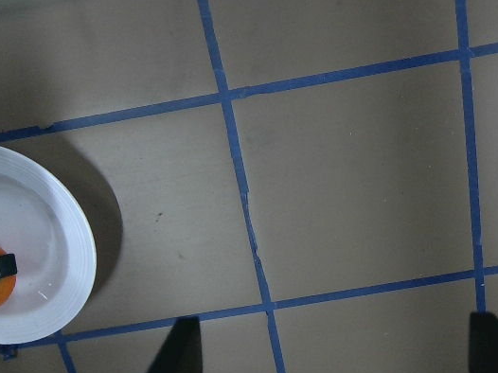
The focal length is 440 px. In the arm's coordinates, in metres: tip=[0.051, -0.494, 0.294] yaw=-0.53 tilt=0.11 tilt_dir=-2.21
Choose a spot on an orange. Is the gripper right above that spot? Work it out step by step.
Orange: at (4, 286)
Where the gripper would land: (314, 164)
Error right in the picture ≈ -0.313 m
Error up in the picture ≈ -0.110 m
Picture right, in the arm's axes = (cos(yaw), sin(yaw)) = (cos(-0.53), sin(-0.53)) = (0.863, -0.506)
Picture up, in the arm's axes = (-sin(yaw), cos(yaw)) = (0.506, 0.863)
Move = error right × picture right + error up × picture up = -0.313 × (0.863, -0.506) + (-0.110) × (0.506, 0.863) = (-0.326, 0.063) m
Goal = tip + move = (0.051, -0.494) + (-0.326, 0.063) = (-0.275, -0.431) m
Length of the move = √((-0.326)² + 0.063²) = 0.332 m
Lined up (within 0.02 m)? 0.332 ≥ 0.02, so no
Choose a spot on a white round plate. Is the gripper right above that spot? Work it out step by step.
White round plate: at (42, 226)
Where the gripper would land: (314, 164)
Error right in the picture ≈ -0.288 m
Error up in the picture ≈ -0.060 m
Picture right, in the arm's axes = (cos(yaw), sin(yaw)) = (cos(-0.53), sin(-0.53)) = (0.863, -0.506)
Picture up, in the arm's axes = (-sin(yaw), cos(yaw)) = (0.506, 0.863)
Move = error right × picture right + error up × picture up = -0.288 × (0.863, -0.506) + (-0.060) × (0.506, 0.863) = (-0.279, 0.094) m
Goal = tip + move = (0.051, -0.494) + (-0.279, 0.094) = (-0.228, -0.400) m
Length of the move = √((-0.279)² + 0.094²) = 0.294 m
Lined up (within 0.02 m)? 0.294 ≥ 0.02, so no
